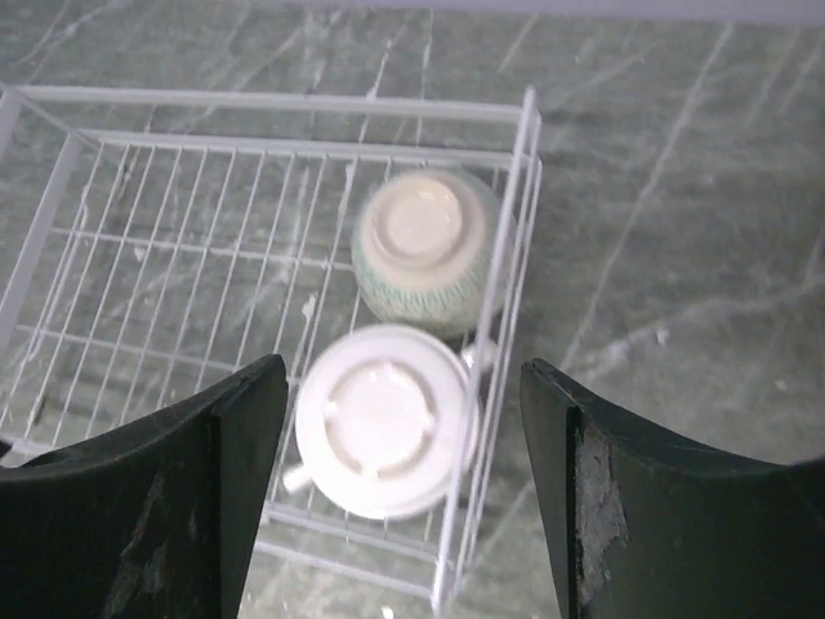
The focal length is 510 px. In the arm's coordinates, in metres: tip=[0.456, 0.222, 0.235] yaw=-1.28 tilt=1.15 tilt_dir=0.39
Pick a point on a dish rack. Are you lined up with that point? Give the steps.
Dish rack: pixel (182, 250)
Where the gripper would land if it went straight down: (472, 398)
Error right in the image ≈ -0.266 m
Error up in the image ≈ 0.140 m
Image right, in the arm's axes = (cos(yaw), sin(yaw)) = (cos(-1.28), sin(-1.28)) = (0.287, -0.958)
Image up, in the arm's axes = (-sin(yaw), cos(yaw)) = (0.958, 0.287)
Move = error right · image right + error up · image up = -0.266 · (0.287, -0.958) + 0.140 · (0.958, 0.287) = (0.058, 0.295) m
New position = tip + move = (0.456, 0.222) + (0.058, 0.295) = (0.514, 0.517) m
Distance to move = √(0.058² + 0.295²) = 0.301 m
Lined up (within 0.02 m)? 0.301 ≥ 0.02, so no
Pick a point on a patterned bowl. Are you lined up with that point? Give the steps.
Patterned bowl: pixel (426, 228)
Where the gripper would land if it went straight down: (472, 398)
Error right in the image ≈ -0.021 m
Error up in the image ≈ 0.093 m
Image right, in the arm's axes = (cos(yaw), sin(yaw)) = (cos(-1.28), sin(-1.28)) = (0.287, -0.958)
Image up, in the arm's axes = (-sin(yaw), cos(yaw)) = (0.958, 0.287)
Move = error right · image right + error up · image up = -0.021 · (0.287, -0.958) + 0.093 · (0.958, 0.287) = (0.083, 0.047) m
New position = tip + move = (0.456, 0.222) + (0.083, 0.047) = (0.539, 0.269) m
Distance to move = √(0.083² + 0.047²) = 0.095 m
Lined up (within 0.02 m)? 0.095 ≥ 0.02, so no
